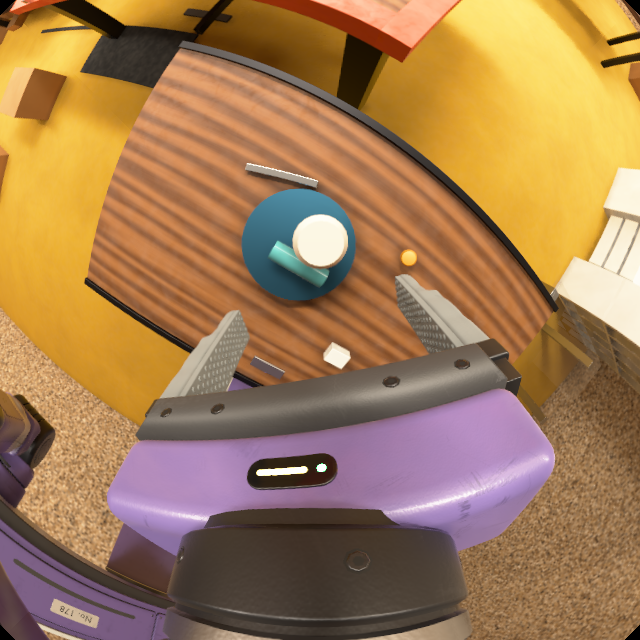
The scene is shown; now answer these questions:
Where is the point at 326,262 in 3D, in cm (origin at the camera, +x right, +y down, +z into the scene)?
(1.1, -10.0, 45.8)

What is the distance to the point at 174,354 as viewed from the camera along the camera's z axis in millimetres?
1758

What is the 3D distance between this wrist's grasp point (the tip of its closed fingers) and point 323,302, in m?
0.488

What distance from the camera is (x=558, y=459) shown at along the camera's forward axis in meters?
1.560

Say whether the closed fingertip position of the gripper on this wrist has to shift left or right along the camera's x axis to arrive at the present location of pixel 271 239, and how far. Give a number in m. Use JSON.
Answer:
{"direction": "left", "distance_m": 0.107}

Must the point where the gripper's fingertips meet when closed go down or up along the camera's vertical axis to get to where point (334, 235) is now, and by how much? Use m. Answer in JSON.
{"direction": "up", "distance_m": 0.136}

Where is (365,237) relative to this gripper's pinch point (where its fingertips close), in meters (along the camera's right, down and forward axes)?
(0.108, -0.186, 0.415)

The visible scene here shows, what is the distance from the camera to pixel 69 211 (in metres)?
1.250

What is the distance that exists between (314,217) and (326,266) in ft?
0.295

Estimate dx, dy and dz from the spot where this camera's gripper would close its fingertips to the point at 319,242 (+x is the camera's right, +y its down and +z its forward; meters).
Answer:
(0.000, -0.125, 0.258)

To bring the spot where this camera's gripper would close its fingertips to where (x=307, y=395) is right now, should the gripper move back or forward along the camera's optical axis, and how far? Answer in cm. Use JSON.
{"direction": "back", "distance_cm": 11.5}

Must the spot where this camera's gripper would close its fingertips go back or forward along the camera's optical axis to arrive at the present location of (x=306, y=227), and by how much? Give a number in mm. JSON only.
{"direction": "forward", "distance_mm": 246}

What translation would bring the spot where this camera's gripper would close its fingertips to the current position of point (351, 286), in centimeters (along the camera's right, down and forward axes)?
(7.9, -7.5, 46.8)

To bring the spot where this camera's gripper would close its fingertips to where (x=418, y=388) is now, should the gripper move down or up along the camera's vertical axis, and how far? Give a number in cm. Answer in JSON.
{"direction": "down", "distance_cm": 2.5}

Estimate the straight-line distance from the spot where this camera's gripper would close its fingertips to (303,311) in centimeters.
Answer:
49.9

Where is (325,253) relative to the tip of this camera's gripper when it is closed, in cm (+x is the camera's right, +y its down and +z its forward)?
(1.0, -10.7, 26.6)

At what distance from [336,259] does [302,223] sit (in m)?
0.087

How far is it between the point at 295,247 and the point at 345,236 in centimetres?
9.0

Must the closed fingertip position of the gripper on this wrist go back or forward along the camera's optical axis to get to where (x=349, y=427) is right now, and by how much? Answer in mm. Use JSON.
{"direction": "back", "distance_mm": 129}

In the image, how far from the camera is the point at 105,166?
115.2 cm
